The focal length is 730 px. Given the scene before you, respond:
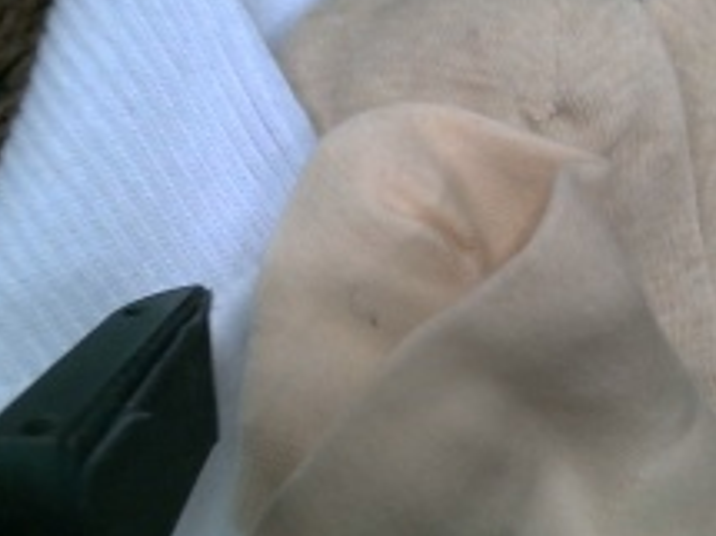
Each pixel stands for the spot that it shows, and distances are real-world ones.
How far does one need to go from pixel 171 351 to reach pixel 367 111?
5.2 cm

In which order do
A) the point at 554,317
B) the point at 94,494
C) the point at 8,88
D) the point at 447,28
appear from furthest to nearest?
the point at 8,88, the point at 447,28, the point at 554,317, the point at 94,494

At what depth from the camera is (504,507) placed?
101mm

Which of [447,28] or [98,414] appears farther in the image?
[447,28]

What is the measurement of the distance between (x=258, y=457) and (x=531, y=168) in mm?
58

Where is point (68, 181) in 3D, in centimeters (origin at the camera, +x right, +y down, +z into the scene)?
(-4.4, -1.3, 11.4)

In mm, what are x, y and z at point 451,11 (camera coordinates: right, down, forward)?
(15, -42, 118)

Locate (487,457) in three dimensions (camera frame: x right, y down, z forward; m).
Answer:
(0.018, 0.027, 0.100)

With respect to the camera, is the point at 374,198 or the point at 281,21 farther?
the point at 281,21

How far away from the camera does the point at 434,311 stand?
0.100 meters

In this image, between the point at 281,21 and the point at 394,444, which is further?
the point at 281,21

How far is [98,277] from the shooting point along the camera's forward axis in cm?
11.7

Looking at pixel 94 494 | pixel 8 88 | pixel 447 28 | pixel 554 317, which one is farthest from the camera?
pixel 8 88

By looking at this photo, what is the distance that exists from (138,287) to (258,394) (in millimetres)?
27

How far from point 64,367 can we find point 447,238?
5.2 centimetres

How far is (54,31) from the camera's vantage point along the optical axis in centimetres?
11.4

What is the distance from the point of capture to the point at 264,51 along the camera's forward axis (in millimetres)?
118

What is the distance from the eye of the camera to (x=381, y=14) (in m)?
0.122

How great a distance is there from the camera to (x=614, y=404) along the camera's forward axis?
0.100m

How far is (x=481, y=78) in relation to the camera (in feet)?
0.376

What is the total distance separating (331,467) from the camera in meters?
0.099

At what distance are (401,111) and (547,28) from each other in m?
0.028

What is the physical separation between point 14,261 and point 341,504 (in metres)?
0.061
